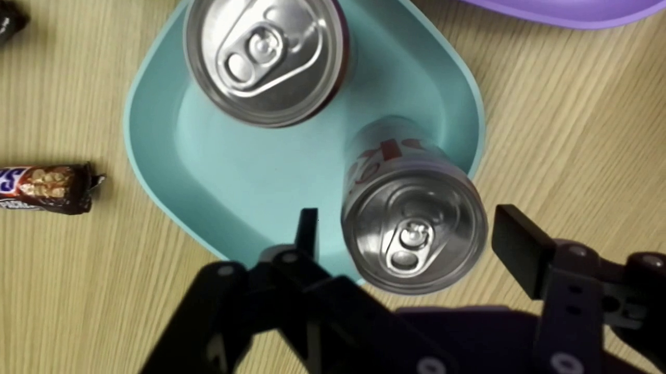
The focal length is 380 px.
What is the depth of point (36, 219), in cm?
28.5
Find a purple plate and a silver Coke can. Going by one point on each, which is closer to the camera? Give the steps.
Purple plate: pixel (581, 18), depth ≈ 19.0 cm
Silver Coke can: pixel (414, 219), depth ≈ 14.2 cm
Compare the depths: 14.2 < 19.0
Closer: silver Coke can
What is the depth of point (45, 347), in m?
0.325
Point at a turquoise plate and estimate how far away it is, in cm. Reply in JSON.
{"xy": [232, 175], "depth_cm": 25.8}
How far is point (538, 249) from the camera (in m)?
0.125
